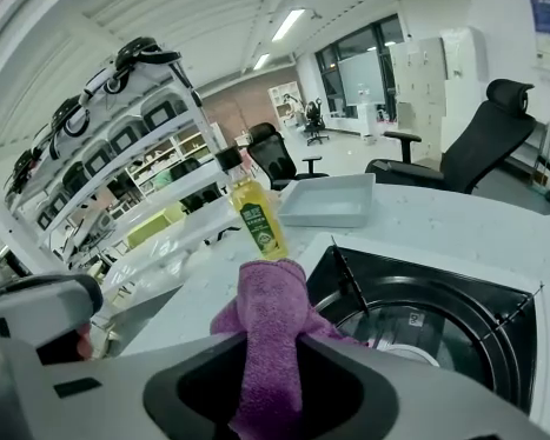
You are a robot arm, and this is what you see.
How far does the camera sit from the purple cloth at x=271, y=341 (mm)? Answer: 76
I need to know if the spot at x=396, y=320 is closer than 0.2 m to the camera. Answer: Yes
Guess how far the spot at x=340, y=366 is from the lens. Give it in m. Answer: 0.054
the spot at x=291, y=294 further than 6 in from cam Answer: No
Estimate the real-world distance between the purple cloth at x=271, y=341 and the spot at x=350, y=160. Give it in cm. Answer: 348.8
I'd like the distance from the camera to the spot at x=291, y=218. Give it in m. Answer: 0.374
